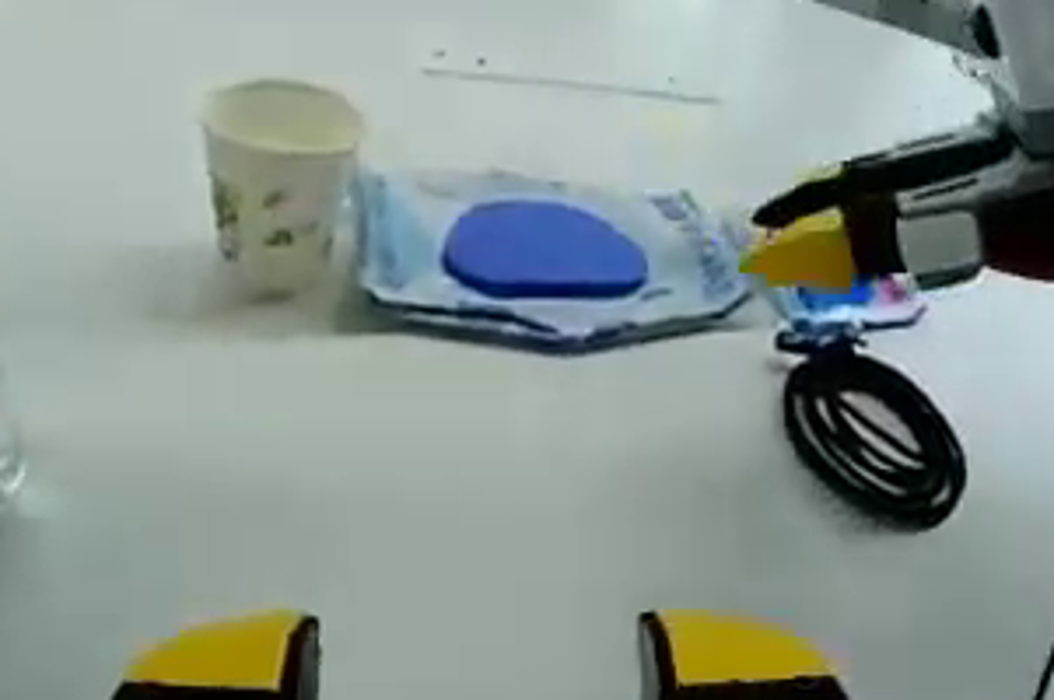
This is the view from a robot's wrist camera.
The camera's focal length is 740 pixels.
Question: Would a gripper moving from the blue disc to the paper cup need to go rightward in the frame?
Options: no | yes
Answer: no

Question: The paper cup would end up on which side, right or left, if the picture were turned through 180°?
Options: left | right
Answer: right

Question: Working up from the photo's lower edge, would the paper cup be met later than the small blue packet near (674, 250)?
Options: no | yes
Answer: yes

